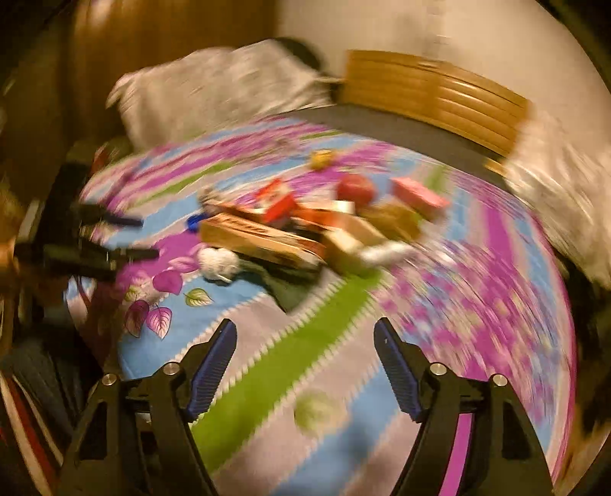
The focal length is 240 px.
**how far away is the spot at pixel (296, 78) from the camera in this shot
(Unit: inches) Answer in a sentence.**
The camera is 50.8 in from the spot at pixel (296, 78).

**Which of these two is further from the camera: the spot at pixel (349, 242), the spot at pixel (352, 188)? Answer in a sentence.**
That's the spot at pixel (352, 188).

**In terms of depth, which comes first from the camera: the spot at pixel (199, 178) or the white wad @ (218, 261)? Answer in a sentence.**
It looks like the white wad @ (218, 261) is nearer.

**Work out which of the spot at pixel (374, 315) and the spot at pixel (177, 198) is closer to the camera. Answer in a sentence.**
The spot at pixel (374, 315) is the nearer one.

**how far away is the spot at pixel (344, 312) from the camera in this shot
(Unit: inches) Tell me briefly.**
9.7 in or so.

